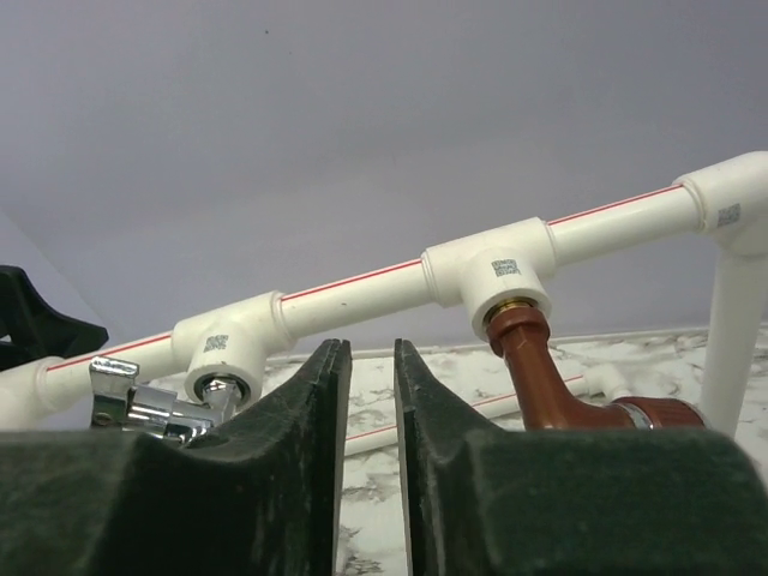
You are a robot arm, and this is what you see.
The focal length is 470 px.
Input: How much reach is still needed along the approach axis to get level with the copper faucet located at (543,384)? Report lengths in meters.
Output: 0.007 meters
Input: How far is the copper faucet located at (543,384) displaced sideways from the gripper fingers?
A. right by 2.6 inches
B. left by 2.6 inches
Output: A
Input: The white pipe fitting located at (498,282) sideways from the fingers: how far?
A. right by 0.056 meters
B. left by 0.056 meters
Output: A
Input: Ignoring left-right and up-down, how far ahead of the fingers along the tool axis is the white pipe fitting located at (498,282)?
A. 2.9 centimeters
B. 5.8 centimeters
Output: B
